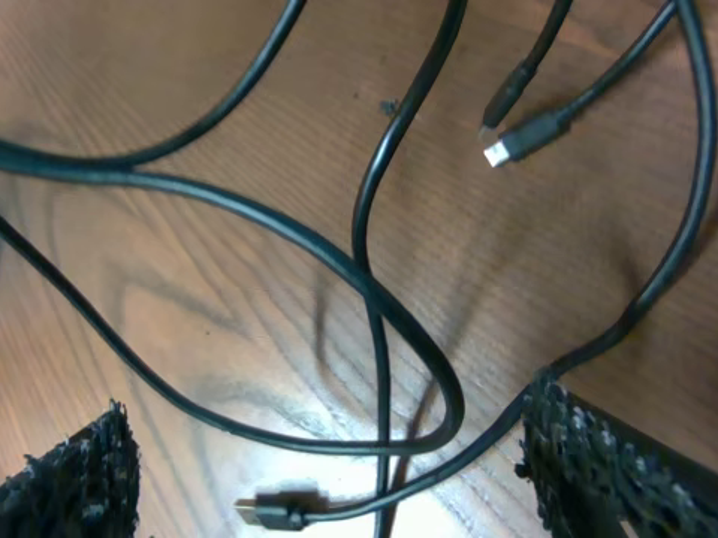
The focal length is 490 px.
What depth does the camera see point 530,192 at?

Roughly 7.4 inches

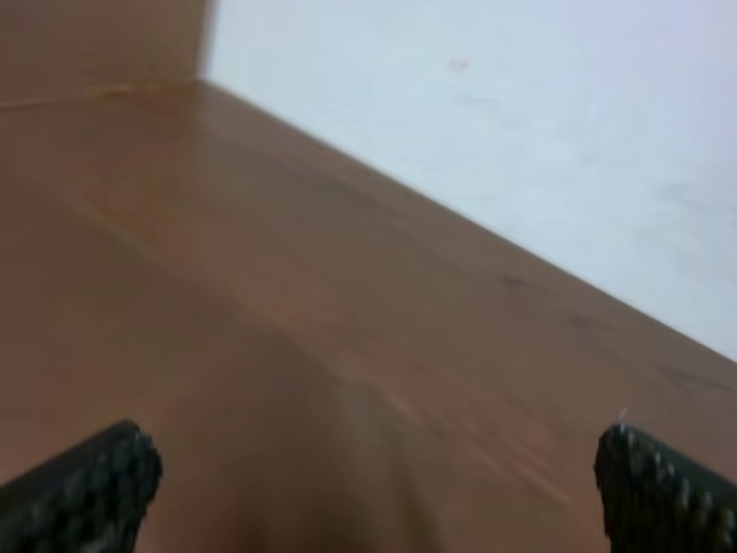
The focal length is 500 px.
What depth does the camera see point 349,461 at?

Roughly 12.6 inches

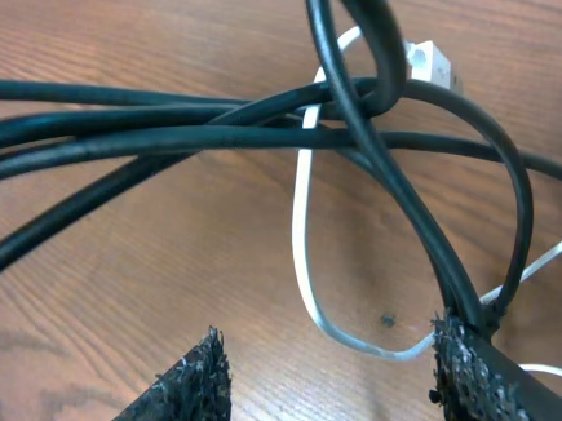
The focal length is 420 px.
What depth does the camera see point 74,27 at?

Roughly 20.0 inches

